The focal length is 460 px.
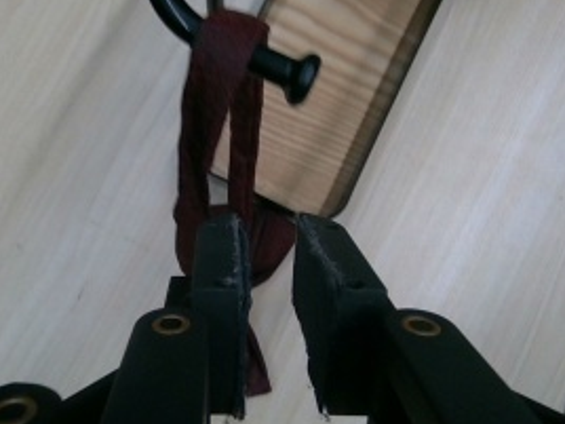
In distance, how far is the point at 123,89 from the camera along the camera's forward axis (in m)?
0.30

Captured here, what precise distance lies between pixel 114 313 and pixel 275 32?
8.26 inches

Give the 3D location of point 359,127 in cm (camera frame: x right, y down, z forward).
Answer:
(4.8, -5.3, 30.1)

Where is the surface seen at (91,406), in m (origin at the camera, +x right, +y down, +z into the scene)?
(-0.027, 0.027, 0.061)

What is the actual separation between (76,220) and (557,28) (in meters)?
0.34

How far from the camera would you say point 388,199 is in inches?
11.96

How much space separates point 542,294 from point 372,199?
12.1cm

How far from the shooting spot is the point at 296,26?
0.31m

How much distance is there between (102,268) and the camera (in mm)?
283

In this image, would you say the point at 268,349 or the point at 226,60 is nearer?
the point at 226,60

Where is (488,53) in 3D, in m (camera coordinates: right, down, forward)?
(0.134, -0.104, 0.322)

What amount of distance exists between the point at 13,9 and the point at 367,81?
9.77 inches

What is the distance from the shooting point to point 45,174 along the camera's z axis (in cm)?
28.8

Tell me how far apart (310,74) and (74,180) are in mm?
228

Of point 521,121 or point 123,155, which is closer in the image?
point 123,155

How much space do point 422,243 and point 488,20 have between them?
15.8 centimetres

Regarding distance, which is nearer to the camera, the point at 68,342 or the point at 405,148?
the point at 68,342

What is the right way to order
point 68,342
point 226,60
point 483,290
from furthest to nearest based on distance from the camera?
1. point 483,290
2. point 68,342
3. point 226,60

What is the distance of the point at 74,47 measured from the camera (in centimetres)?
30.1

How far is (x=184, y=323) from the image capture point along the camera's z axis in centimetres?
7.1

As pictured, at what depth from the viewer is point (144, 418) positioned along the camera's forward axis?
0.168 feet

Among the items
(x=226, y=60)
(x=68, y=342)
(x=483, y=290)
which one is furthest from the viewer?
(x=483, y=290)

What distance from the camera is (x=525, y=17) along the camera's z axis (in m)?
0.33
